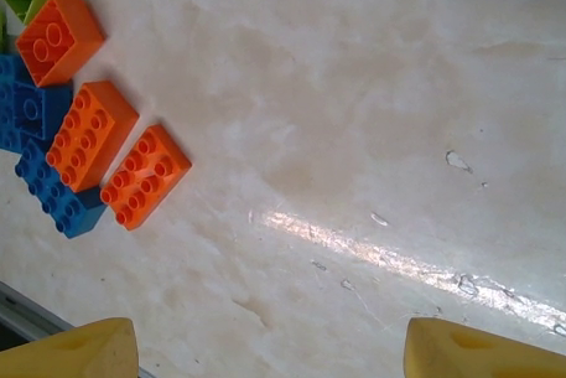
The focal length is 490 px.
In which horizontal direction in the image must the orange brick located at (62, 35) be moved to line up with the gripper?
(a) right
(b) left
(a) right
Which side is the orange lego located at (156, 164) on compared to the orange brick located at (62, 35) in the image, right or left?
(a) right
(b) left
(a) right
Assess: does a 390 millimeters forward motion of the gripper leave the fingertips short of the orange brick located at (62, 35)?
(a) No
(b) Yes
(a) No
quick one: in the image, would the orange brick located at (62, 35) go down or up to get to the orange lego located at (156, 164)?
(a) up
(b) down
(b) down
